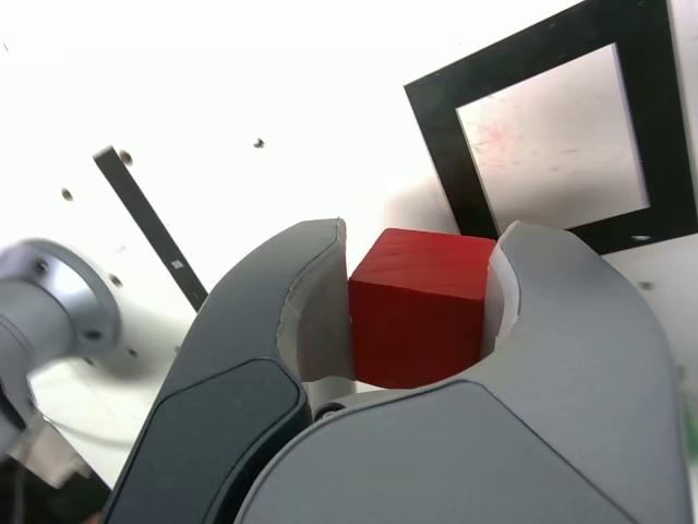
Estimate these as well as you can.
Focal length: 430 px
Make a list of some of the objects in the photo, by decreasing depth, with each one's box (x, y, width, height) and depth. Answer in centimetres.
1. black strip: [94, 146, 114, 165], 25.8 cm
2. black square frame: [405, 0, 293, 254], 15.6 cm

